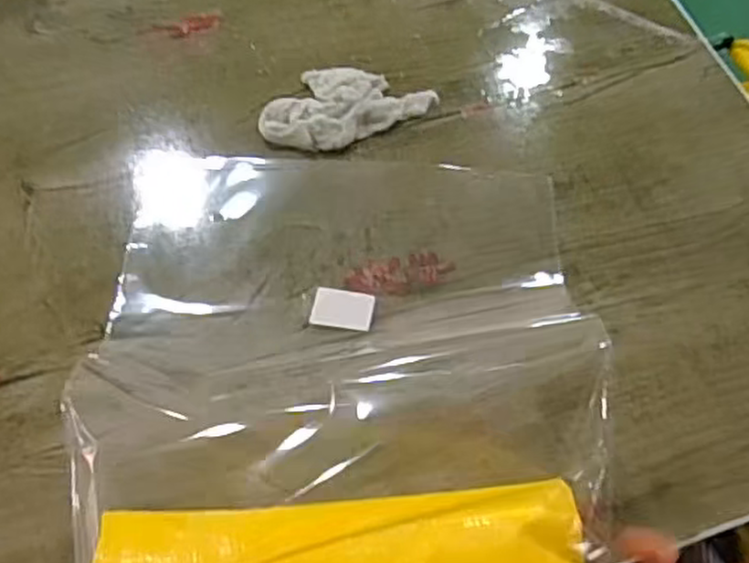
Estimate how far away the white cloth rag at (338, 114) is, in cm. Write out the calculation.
Edges: (264, 105), (436, 104)
Actual span ≈ 13.2 cm
Span in pixels = √((436 - 264)² + (105 - 104)²) = 172 px
Focal length ≈ 720 px
Depth = focal length · actual span / span in pixels = 720 · 13.2 / 172 = 55.3 cm
